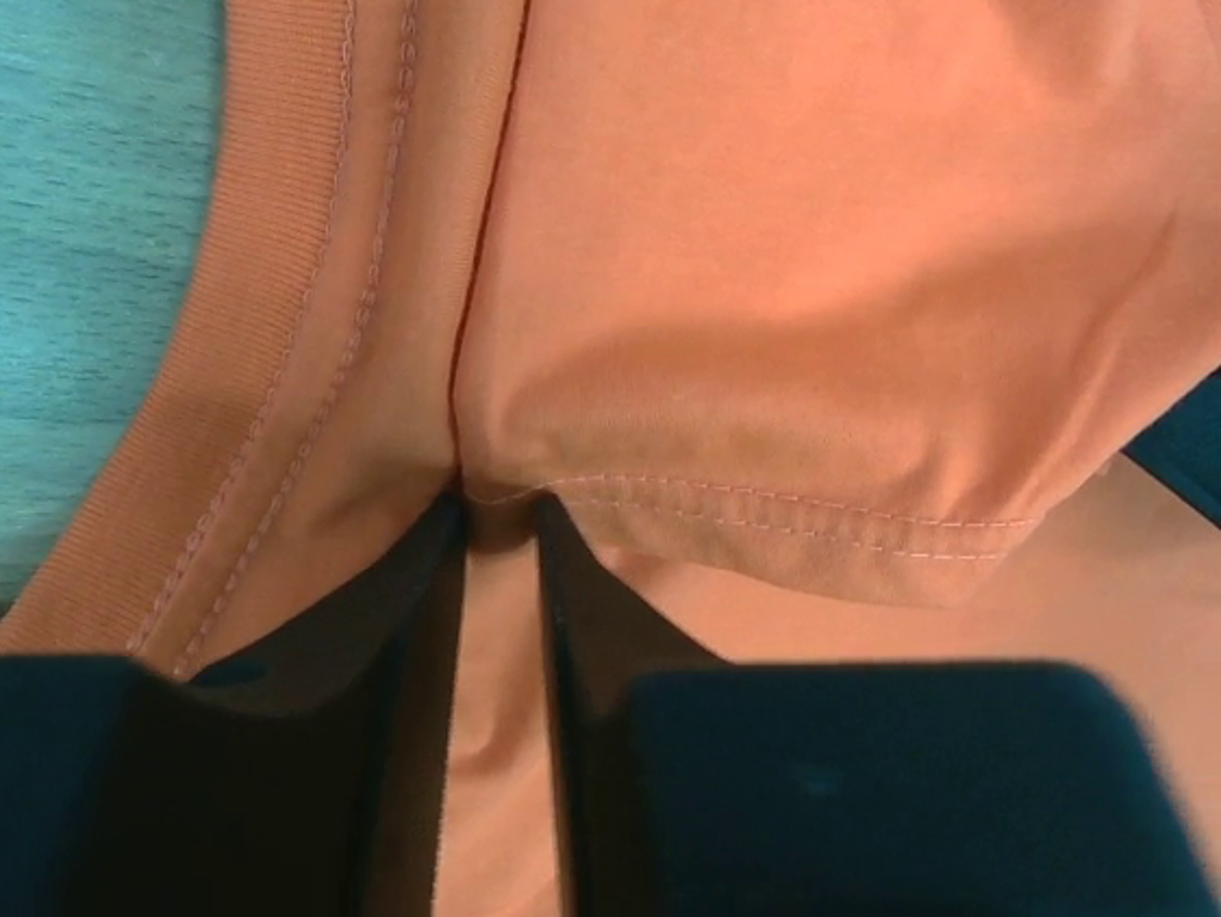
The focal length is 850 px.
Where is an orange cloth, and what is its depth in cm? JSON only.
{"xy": [759, 216], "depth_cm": 14.9}
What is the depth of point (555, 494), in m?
0.14
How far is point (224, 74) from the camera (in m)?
0.12
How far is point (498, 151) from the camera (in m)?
0.13
